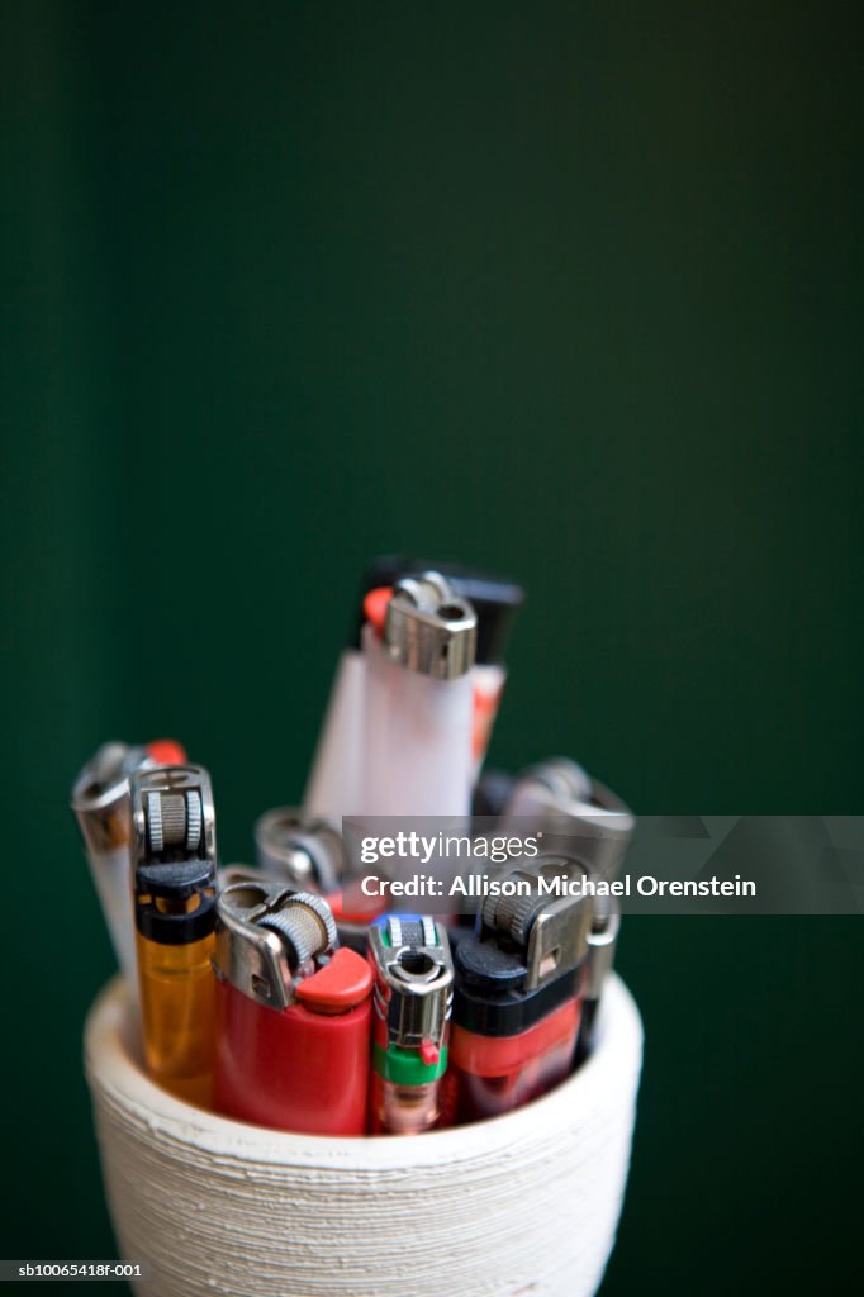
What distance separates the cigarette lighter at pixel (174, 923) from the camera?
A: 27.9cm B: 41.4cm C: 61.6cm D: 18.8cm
A

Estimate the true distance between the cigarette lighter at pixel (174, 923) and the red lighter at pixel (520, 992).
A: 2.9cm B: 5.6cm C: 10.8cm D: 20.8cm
B

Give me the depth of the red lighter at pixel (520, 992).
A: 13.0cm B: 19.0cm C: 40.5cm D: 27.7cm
D

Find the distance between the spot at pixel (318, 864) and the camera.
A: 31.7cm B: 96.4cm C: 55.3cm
A

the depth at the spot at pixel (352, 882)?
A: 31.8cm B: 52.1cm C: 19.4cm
A

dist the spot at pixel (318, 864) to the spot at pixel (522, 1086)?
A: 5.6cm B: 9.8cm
A

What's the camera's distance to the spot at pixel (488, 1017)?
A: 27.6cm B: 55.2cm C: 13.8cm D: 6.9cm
A

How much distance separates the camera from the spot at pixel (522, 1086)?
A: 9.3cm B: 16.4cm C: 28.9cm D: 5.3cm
C

